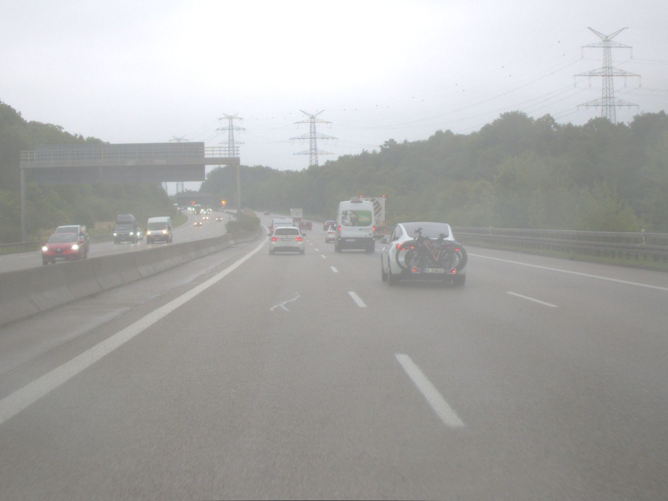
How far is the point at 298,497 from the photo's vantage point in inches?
310

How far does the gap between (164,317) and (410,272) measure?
11.5 metres

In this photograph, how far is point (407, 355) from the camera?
16642 millimetres

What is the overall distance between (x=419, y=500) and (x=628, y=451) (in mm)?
2378

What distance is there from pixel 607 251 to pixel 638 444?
52527mm

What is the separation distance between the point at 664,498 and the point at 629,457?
4.56 ft

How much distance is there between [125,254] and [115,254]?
1.40 meters

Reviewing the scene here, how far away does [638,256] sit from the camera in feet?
181

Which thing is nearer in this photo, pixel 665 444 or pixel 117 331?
pixel 665 444

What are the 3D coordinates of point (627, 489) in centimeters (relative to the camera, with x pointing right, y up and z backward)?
(169, -137, -827)

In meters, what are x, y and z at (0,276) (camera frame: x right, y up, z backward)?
(-5.05, -0.39, -21.60)

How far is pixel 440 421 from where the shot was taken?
11131 millimetres

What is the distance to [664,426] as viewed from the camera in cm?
1100

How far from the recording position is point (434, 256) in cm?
3347

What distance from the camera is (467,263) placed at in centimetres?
3384

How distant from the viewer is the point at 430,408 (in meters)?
11.9

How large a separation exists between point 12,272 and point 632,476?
15.5m

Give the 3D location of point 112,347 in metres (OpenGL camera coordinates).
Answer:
(-2.74, -1.20, -17.68)

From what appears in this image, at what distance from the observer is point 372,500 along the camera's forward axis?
7.99m
